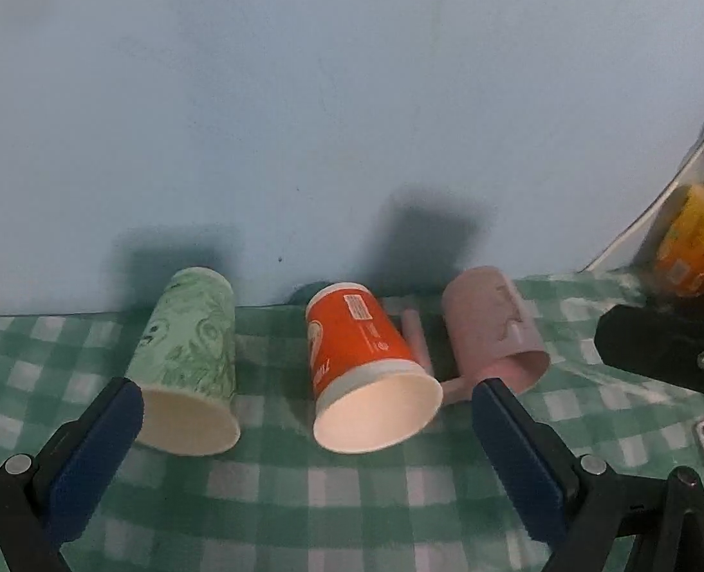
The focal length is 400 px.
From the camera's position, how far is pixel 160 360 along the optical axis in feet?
0.719

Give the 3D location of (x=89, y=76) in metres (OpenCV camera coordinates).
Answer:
(-0.168, -0.137, 0.189)

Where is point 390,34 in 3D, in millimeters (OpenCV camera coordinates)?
(30, -161, 217)

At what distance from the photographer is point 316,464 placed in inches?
10.35

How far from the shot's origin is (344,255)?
348 millimetres

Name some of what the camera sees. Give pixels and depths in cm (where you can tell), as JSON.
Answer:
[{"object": "green patterned paper cup", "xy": [187, 358], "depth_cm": 22.7}, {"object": "orange paper cup", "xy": [365, 366], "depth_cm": 23.3}, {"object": "handle", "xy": [419, 343]}, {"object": "green checked tablecloth", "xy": [307, 525], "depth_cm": 23.0}]

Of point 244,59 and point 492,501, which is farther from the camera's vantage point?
point 492,501

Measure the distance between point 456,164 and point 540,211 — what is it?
0.389 ft

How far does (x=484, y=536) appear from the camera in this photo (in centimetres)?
22.9

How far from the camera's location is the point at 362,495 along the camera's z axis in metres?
0.250

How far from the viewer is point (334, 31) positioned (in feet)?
0.689

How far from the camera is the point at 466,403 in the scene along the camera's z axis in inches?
12.14

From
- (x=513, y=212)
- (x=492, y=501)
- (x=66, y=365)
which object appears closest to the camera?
(x=492, y=501)

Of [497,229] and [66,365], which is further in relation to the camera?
[497,229]

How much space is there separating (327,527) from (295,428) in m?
0.081

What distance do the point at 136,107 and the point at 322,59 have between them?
129mm

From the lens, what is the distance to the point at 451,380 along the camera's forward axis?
0.290 metres

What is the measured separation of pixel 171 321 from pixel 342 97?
0.193m
